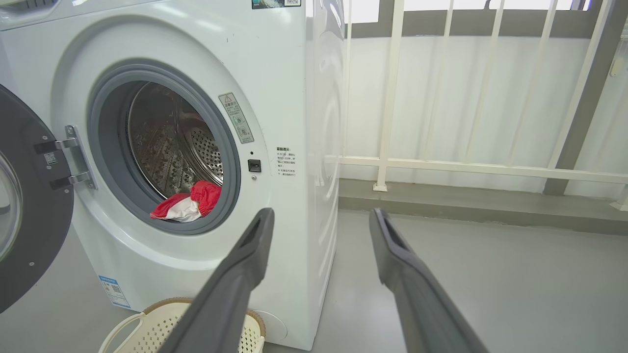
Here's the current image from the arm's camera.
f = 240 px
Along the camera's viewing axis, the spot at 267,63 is 32.6 centimeters out.
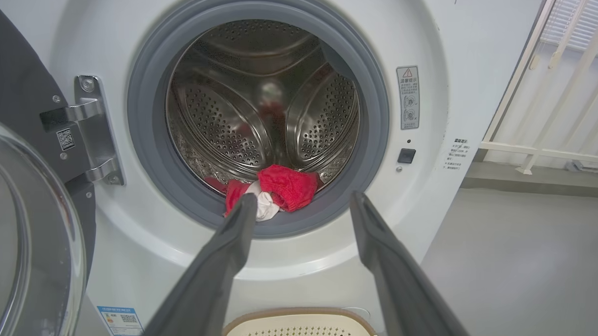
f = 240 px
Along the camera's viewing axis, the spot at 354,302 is 46.5 centimeters out.
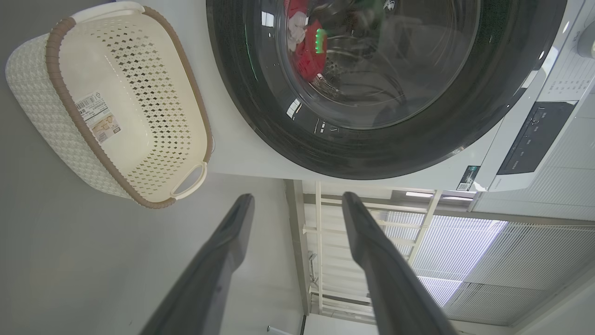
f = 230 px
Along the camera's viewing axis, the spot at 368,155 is 42.4 centimeters out.
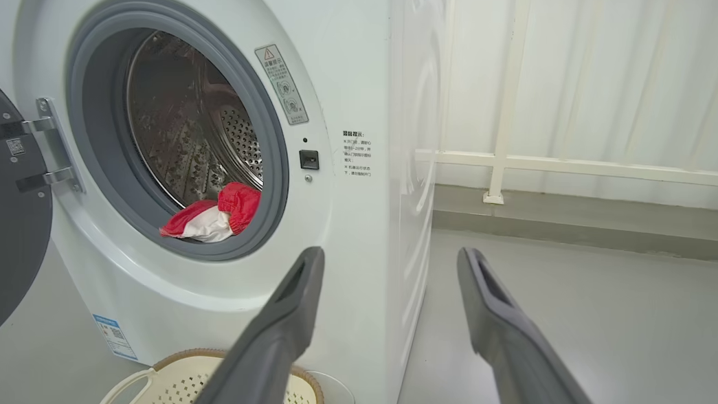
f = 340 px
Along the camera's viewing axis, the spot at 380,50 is 28.9 centimeters out.
